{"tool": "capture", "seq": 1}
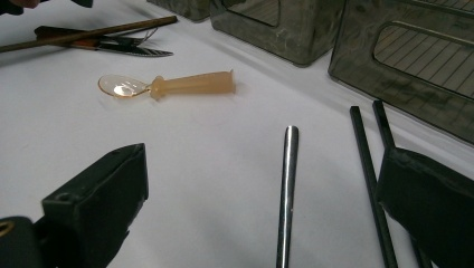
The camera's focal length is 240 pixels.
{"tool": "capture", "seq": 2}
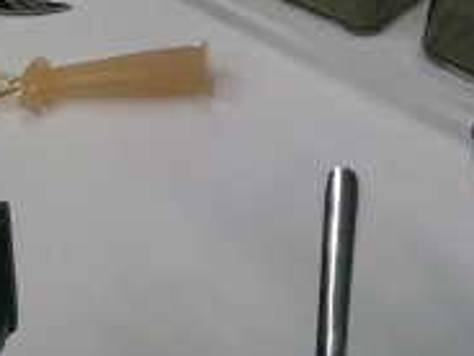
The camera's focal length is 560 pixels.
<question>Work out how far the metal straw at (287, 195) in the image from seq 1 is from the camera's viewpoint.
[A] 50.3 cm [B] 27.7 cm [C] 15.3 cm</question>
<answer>C</answer>
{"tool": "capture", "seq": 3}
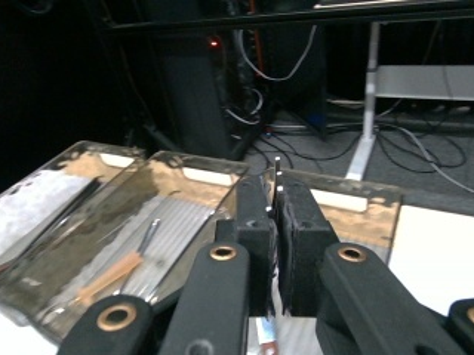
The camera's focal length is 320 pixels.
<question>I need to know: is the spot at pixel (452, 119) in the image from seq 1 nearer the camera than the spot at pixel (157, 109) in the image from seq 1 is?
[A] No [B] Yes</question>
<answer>B</answer>
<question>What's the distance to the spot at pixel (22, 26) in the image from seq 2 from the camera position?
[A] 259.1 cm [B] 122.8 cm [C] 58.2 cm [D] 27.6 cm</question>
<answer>D</answer>
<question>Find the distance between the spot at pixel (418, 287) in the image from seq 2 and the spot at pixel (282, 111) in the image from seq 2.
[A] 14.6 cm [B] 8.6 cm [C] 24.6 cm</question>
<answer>B</answer>
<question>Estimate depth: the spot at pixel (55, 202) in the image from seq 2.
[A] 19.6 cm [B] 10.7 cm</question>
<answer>A</answer>
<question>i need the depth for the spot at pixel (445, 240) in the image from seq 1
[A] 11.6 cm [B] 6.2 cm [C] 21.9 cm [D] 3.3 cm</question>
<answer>B</answer>
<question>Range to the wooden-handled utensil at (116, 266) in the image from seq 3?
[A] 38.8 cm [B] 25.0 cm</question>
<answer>A</answer>
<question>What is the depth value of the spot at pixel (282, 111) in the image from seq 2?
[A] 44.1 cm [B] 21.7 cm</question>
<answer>B</answer>
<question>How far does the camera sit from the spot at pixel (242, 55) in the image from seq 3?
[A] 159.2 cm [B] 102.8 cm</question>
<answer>A</answer>
